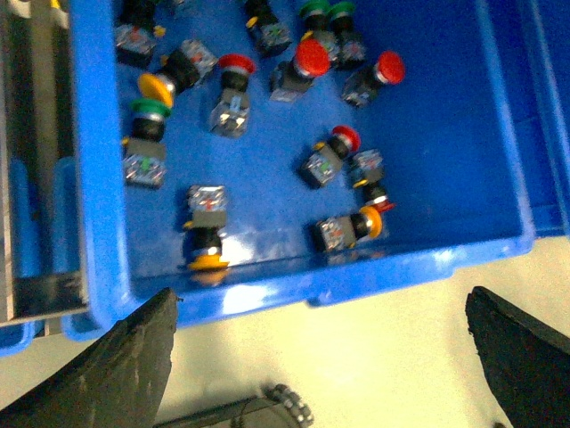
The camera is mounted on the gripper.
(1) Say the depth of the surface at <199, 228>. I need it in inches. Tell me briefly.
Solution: Somewhere near 13 inches.
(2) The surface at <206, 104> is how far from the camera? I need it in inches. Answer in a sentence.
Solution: The camera is 15 inches from the surface at <206, 104>.
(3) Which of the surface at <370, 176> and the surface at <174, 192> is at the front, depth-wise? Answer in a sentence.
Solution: I'd say the surface at <174, 192>.
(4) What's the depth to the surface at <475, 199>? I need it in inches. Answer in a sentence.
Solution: It's roughly 14 inches from the lens.
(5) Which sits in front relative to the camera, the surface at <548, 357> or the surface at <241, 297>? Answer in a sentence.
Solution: The surface at <548, 357> sits closer.
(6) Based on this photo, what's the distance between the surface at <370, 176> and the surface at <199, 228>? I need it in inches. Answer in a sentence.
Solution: I get 9 inches.
